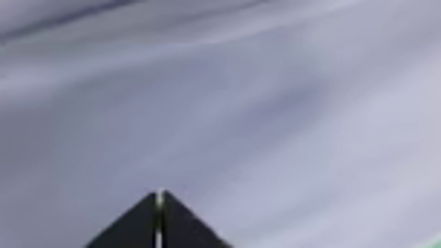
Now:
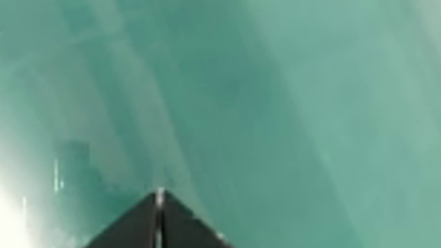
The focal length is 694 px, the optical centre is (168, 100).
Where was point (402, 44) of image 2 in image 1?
out of view
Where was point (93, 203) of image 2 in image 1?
out of view
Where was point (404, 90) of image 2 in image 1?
out of view
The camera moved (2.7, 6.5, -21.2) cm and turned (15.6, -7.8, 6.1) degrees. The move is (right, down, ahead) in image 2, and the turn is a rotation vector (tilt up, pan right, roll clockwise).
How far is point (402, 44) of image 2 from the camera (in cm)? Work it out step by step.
In image 1: out of view, so can't triangulate
Depth ≈ 46.6 cm
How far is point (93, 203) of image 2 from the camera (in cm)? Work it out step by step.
In image 1: out of view, so can't triangulate
Depth ≈ 44.7 cm
